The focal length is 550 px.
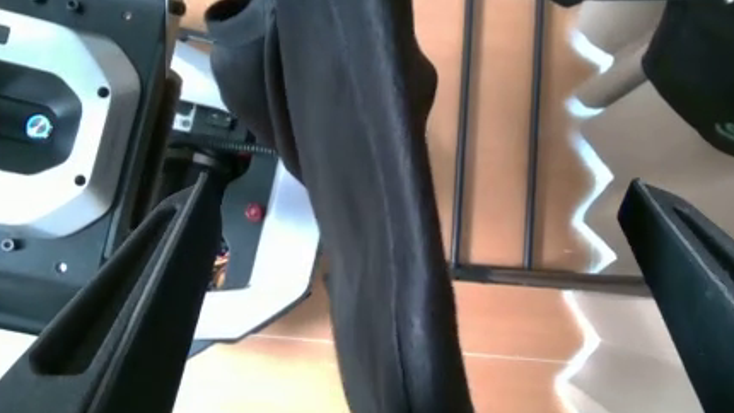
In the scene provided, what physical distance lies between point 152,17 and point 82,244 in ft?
0.551

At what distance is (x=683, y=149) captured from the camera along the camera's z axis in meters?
0.991

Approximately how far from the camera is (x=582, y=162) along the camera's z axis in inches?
50.01

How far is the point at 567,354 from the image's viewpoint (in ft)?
4.139

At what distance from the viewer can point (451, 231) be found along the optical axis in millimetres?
1246

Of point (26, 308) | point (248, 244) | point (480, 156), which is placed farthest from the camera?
point (480, 156)

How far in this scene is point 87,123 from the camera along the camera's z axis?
37.7cm

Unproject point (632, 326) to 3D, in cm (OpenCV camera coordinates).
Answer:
(54.5, 24.7, 110.7)

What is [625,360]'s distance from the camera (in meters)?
1.101

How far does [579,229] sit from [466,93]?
1.338ft

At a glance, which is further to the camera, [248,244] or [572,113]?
[572,113]

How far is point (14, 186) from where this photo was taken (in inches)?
14.48

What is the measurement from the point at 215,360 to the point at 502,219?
2.358 ft

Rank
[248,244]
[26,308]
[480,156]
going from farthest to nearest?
[480,156] > [248,244] > [26,308]

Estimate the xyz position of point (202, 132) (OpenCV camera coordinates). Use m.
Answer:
(-0.281, -0.126, 0.952)

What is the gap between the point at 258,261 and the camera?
0.942m

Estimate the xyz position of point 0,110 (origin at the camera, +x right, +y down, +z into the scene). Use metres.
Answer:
(-0.250, -0.066, 0.382)

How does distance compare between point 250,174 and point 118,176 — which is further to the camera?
point 250,174

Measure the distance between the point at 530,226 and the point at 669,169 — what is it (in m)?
0.326

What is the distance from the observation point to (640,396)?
3.259 feet

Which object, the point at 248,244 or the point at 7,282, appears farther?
the point at 248,244

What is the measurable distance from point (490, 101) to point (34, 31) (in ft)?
3.417

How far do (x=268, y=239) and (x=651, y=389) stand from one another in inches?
29.03
